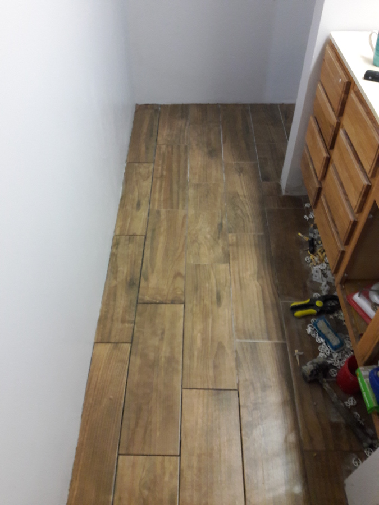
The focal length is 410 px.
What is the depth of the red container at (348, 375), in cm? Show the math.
Edge pixels: (350, 355), (354, 395)
True span across the view: about 14.3 cm
Span in pixels = sqrt((354 - 350)^2 + (395 - 355)^2) = 40 px
Depth = focal length * true span / span in pixels = 410 * 14.3 / 40 = 146.6 cm
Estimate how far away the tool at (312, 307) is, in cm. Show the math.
Edge pixels: (290, 310), (339, 302)
True span across the view: about 21.2 cm
Span in pixels = sqrt((339 - 290)^2 + (310 - 302)^2) = 50 px
Depth = focal length * true span / span in pixels = 410 * 21.2 / 50 = 173.8 cm
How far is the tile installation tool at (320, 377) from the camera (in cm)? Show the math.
Edge pixels: (310, 360), (365, 449)
True span across the view: about 37.6 cm
Span in pixels = sqrt((365 - 310)^2 + (449 - 360)^2) = 105 px
Depth = focal length * true span / span in pixels = 410 * 37.6 / 105 = 146.8 cm
